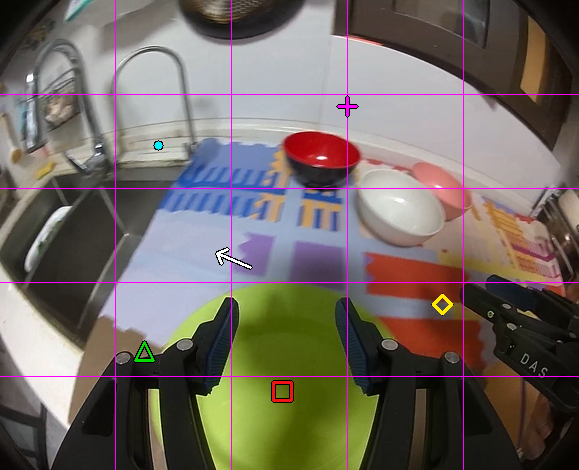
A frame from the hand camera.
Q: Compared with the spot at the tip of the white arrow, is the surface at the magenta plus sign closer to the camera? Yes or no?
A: No.
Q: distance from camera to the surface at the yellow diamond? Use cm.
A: 21.4
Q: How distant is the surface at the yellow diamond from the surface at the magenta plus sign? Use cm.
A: 34.8
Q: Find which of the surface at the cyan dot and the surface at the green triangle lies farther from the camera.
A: surface at the cyan dot
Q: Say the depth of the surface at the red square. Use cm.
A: 15.7
